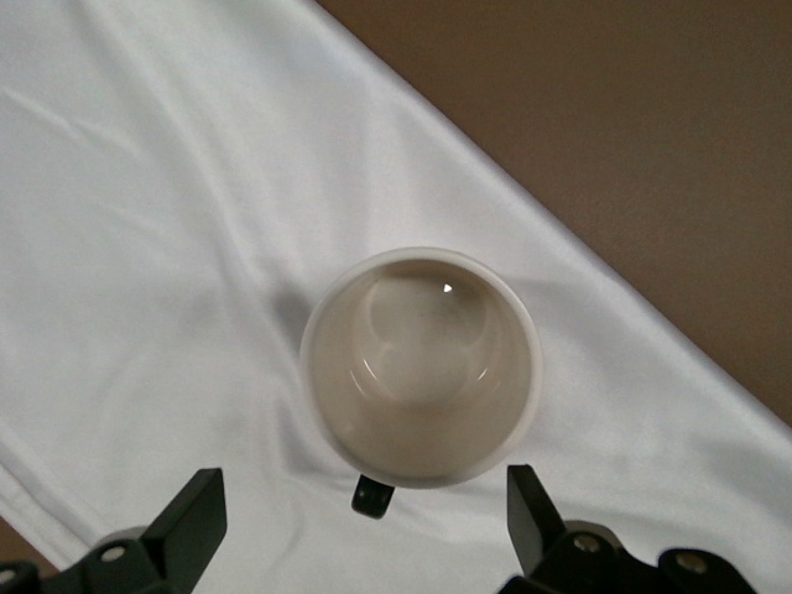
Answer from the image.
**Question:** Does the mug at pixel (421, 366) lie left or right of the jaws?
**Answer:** The mug at pixel (421, 366)? right.

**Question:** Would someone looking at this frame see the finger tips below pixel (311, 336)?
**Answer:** Yes.

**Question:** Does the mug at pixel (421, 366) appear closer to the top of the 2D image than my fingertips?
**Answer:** Yes.

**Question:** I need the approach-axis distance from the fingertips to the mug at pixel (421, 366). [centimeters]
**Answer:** Estimated 8.2 centimeters.

